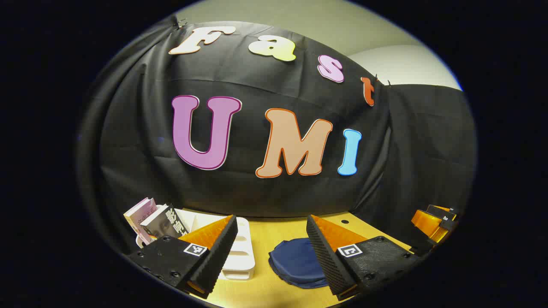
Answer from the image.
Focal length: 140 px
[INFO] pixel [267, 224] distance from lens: 0.602m
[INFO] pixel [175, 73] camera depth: 0.356m
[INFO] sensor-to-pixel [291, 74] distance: 0.481m
